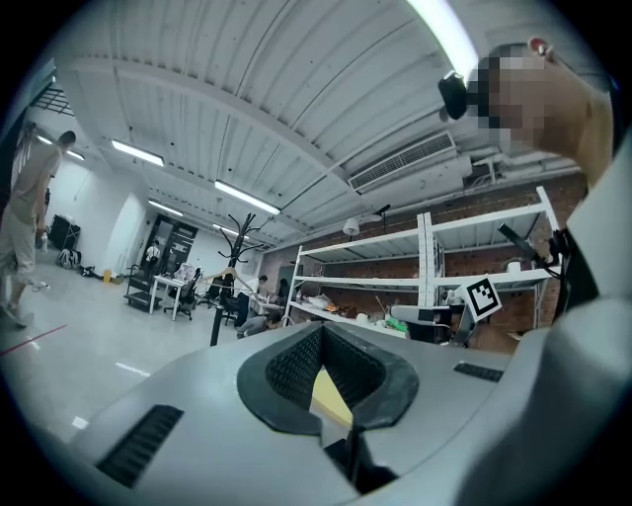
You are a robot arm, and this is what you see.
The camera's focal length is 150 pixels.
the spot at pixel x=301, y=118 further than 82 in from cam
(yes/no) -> no
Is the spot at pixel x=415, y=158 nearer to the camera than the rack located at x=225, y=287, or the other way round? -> the rack located at x=225, y=287
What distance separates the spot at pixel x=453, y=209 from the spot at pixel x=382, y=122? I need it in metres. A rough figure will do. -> 1.29 m
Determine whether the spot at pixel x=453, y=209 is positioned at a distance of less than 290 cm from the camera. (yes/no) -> yes
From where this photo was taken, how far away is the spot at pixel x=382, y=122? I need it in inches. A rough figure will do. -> 46 in
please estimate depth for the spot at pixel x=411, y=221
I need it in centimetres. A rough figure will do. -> 184 cm
